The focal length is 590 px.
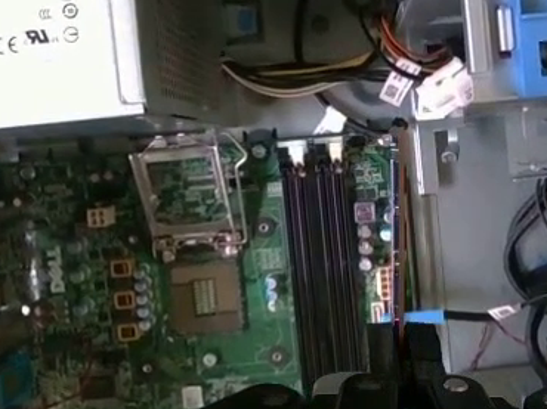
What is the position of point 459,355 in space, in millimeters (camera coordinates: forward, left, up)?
(345, -111, -91)

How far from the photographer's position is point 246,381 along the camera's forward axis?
0.348 meters

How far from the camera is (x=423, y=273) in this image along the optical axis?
1.115 feet

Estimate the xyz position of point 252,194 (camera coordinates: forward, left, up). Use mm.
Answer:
(336, 11, 6)

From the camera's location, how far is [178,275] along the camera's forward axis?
344 mm

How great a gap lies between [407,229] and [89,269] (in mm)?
183

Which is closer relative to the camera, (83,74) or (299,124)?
(83,74)

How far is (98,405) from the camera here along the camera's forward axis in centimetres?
36.0

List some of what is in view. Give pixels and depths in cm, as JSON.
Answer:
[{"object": "power supply", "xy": [0, 5], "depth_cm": 19.6}]

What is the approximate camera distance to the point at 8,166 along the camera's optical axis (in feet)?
1.156

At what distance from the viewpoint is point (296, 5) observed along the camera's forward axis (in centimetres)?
33.1

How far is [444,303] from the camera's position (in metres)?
0.344

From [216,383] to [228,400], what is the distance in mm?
250

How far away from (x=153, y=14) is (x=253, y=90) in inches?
5.35

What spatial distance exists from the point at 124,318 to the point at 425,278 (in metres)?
0.175

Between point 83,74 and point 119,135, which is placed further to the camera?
point 119,135

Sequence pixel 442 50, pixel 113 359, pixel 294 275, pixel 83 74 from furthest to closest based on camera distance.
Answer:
pixel 113 359 > pixel 294 275 > pixel 442 50 > pixel 83 74

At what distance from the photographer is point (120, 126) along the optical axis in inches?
9.56
